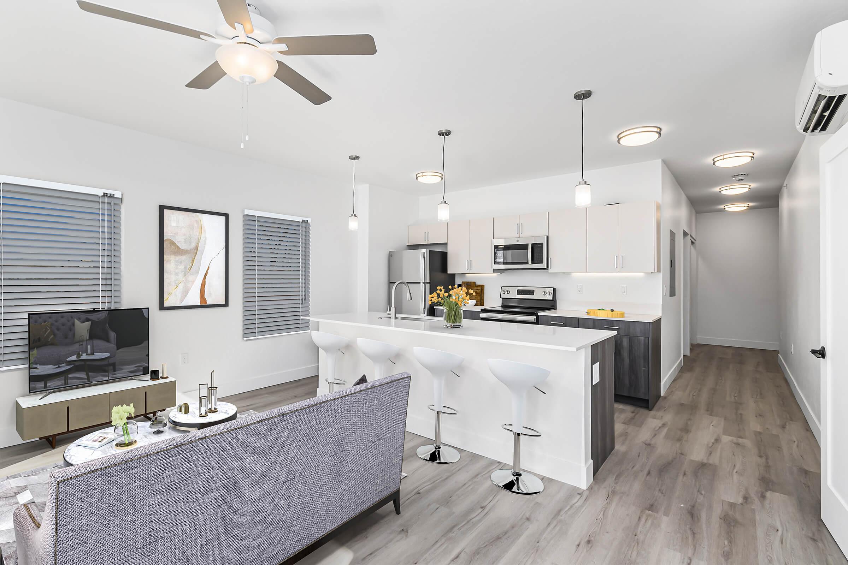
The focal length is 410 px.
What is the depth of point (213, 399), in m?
2.82
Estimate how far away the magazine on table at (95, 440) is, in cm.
237.9
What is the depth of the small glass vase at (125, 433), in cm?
235.9
